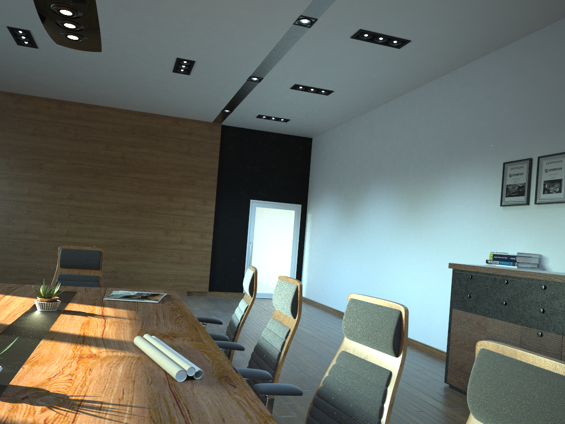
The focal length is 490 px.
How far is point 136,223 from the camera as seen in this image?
32.7 feet

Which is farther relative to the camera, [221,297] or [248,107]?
[221,297]

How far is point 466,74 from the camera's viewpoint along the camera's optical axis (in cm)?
614

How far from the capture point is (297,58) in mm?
6405

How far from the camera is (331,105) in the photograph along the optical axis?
27.8 feet

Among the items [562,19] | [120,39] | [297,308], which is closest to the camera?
[297,308]

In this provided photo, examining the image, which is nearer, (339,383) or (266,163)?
(339,383)

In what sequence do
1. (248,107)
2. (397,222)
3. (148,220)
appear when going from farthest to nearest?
(148,220) > (248,107) > (397,222)

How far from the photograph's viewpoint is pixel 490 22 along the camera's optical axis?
499 centimetres

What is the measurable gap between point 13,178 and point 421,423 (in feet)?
28.4

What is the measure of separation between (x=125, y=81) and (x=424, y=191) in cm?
507

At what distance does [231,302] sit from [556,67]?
6.89m

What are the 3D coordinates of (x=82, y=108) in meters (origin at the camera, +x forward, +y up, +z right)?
(9.63, 2.48, -3.94)

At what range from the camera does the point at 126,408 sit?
1.46 metres

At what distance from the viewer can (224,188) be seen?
34.8ft

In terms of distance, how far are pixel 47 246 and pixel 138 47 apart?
4.85 metres

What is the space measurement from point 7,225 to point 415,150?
753 cm

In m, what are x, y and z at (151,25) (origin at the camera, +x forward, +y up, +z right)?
(5.70, 2.44, -1.53)

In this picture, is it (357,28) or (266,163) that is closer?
(357,28)

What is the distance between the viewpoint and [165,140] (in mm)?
10129

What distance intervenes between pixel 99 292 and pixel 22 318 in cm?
122

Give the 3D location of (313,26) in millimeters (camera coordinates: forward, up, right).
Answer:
(5416, 2302, 345)

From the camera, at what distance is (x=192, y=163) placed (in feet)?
33.8
